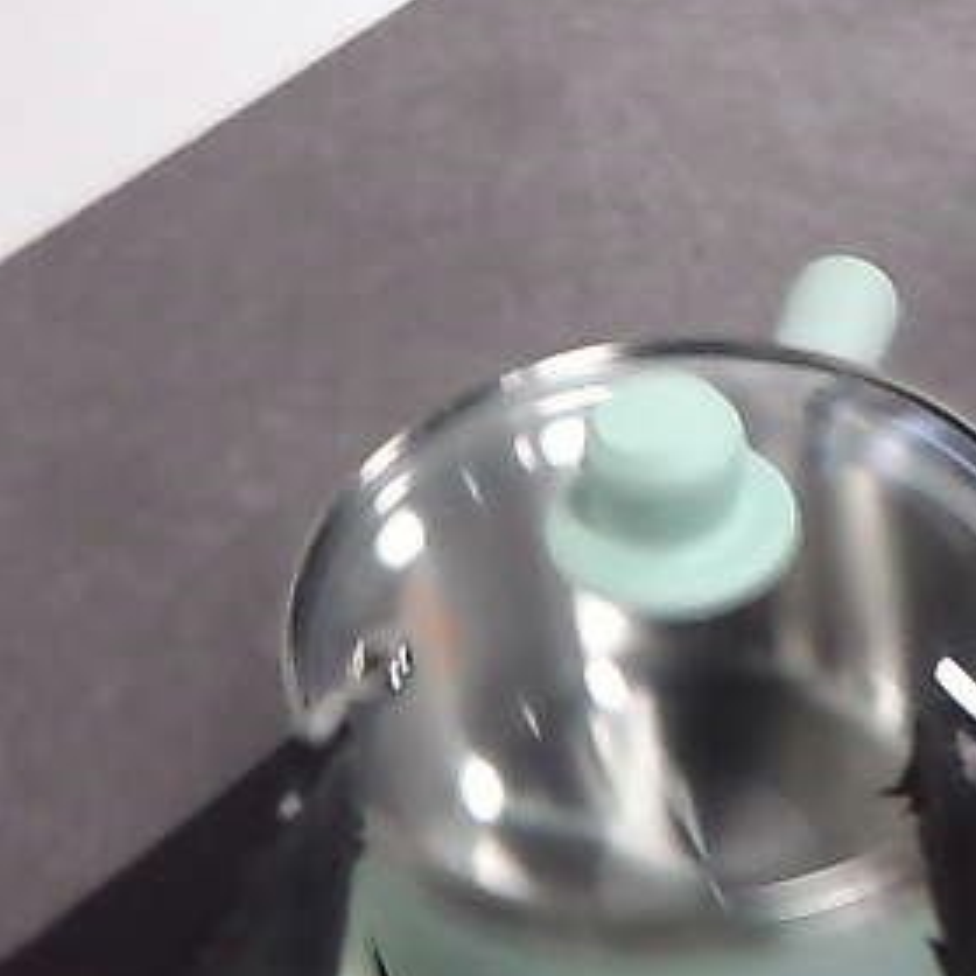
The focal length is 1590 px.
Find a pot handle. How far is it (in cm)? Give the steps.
Position in the image: (841, 306)
Opposite edges: (788, 292), (897, 320)
Apparent span = sqrt((897 - 788)^2 + (320 - 292)^2) = 113 px
True span ≈ 3.4 cm
Depth = focal length * true span / apparent span = 1590 * 3.4 / 113 = 47.8 cm
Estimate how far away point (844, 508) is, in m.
0.366
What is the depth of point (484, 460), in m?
0.367
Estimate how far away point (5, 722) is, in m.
0.503
